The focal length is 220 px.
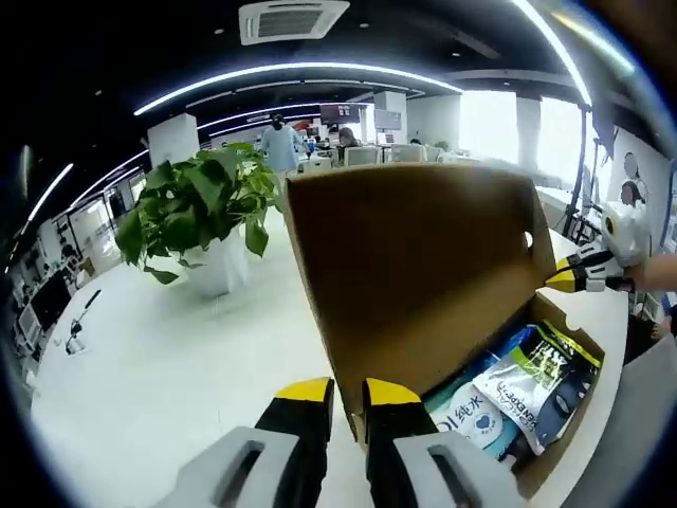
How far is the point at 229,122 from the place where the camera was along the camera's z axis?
4.420 meters

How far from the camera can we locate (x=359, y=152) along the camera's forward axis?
2.351m

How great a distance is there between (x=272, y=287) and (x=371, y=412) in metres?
0.389

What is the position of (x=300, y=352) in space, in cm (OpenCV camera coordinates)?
(-6.8, 10.9, 29.8)

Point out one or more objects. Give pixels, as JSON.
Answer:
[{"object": "raised lid", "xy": [413, 265]}]

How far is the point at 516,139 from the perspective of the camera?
2854mm

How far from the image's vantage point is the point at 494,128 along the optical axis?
3.187m

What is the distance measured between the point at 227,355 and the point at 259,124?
6.686 m

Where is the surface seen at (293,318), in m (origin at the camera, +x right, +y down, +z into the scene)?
(-0.091, 0.069, 0.356)

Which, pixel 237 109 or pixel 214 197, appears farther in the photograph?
pixel 237 109

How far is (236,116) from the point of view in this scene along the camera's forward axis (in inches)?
171.67

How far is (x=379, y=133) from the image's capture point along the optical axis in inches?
123.90

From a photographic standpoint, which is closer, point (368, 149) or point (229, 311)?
point (229, 311)

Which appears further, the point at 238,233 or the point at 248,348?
the point at 238,233

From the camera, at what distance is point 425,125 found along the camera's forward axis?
15.322 ft

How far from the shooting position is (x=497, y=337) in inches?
8.37

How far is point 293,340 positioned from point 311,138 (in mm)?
6271

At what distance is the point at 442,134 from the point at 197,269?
592.0 centimetres
